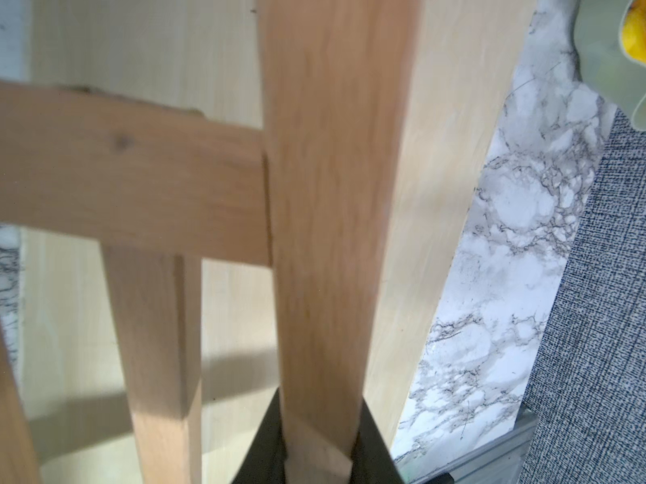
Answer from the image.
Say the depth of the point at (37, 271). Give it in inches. 5.1 inches.
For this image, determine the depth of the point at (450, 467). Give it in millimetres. 391 millimetres.
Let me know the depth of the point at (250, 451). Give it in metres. 0.066 metres.
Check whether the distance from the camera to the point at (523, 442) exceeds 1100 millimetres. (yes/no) No.
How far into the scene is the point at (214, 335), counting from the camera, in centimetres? 17.8 centimetres.
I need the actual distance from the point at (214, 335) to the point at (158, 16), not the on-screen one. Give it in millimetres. 167 millimetres.
